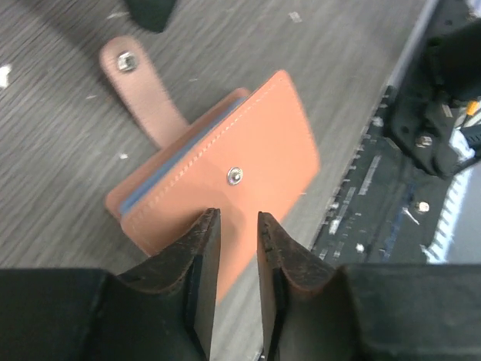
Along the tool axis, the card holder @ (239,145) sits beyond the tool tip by 3.3 cm.
